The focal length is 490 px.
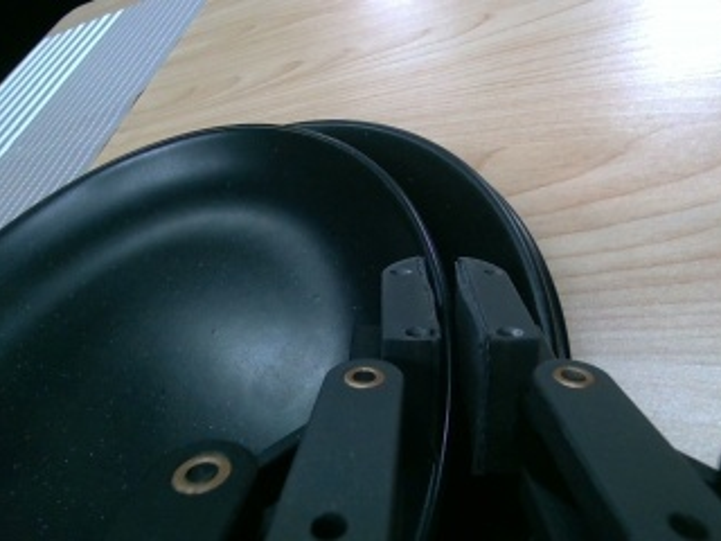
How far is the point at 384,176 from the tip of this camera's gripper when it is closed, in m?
0.04

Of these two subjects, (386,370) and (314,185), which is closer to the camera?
(386,370)

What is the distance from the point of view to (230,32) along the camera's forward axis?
37.7 centimetres

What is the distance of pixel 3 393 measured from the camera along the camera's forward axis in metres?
0.19

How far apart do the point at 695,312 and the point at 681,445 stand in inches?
1.43

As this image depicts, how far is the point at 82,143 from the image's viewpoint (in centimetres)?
38.1

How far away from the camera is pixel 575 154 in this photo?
171 millimetres

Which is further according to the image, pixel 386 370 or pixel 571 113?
pixel 571 113

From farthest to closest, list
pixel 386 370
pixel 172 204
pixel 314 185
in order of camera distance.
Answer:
pixel 172 204 > pixel 314 185 > pixel 386 370

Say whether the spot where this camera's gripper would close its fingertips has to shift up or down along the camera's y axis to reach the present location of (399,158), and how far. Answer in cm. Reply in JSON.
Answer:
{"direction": "up", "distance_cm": 4.3}

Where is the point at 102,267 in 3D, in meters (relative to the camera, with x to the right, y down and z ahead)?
(-0.104, -0.001, 0.207)

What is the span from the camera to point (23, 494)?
0.559 feet

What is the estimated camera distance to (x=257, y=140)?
18.2 centimetres

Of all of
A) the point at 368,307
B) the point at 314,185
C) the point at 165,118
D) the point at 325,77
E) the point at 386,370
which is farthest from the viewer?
the point at 165,118

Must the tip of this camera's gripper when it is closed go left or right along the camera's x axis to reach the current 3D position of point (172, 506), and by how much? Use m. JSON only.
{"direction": "left", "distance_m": 0.037}

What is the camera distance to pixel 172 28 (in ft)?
1.44

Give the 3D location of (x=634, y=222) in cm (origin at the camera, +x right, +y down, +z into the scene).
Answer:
(8.6, -1.5, 14.7)

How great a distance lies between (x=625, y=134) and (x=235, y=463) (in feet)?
0.55

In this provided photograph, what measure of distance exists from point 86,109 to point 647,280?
0.44 m

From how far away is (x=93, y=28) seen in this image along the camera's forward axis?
553 millimetres

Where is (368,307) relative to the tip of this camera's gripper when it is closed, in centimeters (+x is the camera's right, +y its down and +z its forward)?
(-1.5, 0.4, 3.1)

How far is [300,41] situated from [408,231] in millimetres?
241

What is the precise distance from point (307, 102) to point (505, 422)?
0.765 feet

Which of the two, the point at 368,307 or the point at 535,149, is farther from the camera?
the point at 535,149

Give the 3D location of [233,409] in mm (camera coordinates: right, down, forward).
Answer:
(-39, 43, 157)

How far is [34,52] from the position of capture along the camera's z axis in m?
0.60

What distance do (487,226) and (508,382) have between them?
0.05 m
